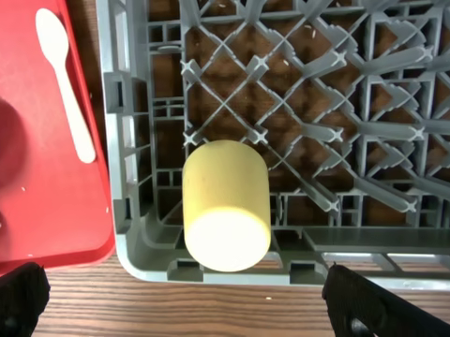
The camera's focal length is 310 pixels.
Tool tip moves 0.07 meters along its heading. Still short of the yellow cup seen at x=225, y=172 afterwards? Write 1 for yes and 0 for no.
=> 1
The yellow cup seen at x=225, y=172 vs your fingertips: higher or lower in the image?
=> higher
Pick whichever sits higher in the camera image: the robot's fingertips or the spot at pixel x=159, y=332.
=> the robot's fingertips
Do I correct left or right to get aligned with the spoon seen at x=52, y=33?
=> left
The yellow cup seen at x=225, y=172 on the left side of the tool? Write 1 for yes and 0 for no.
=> 0
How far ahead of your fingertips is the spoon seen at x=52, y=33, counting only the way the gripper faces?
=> 10.4 inches
